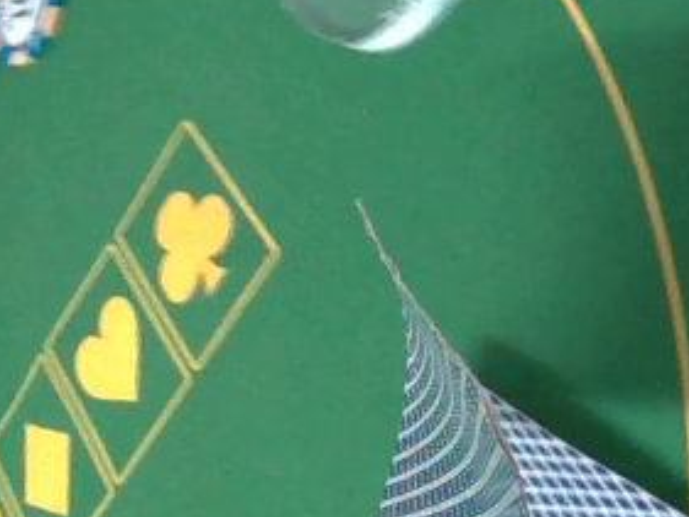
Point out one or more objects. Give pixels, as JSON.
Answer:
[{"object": "single card", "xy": [467, 430]}]

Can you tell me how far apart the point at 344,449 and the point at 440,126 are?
0.252 feet

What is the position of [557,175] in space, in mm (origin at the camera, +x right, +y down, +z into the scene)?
(43, -17, 191)

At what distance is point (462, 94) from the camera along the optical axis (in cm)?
21.0

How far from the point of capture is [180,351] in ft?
0.879

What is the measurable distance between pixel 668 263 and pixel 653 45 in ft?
0.140

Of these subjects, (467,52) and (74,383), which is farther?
(74,383)

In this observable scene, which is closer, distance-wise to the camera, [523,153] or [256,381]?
[523,153]

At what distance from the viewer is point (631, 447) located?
6.83 inches

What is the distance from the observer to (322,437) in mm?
229

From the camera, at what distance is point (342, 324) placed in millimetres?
228

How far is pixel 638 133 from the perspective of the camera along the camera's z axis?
179 mm

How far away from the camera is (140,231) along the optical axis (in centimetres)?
28.5

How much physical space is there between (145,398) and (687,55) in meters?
0.174

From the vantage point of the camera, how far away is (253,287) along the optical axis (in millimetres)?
250

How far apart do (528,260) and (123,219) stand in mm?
140

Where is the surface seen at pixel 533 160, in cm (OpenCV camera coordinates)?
(3.9, -2.0, 19.5)

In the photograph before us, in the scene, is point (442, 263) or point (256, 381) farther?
point (256, 381)
